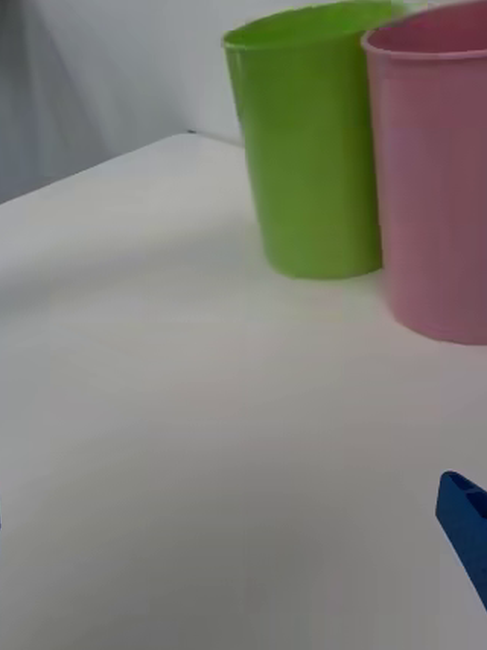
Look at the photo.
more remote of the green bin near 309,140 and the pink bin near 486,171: the green bin
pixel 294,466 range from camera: 398 mm
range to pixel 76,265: 691 mm
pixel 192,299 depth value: 592 mm
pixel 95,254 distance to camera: 705 mm
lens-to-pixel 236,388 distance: 472 mm
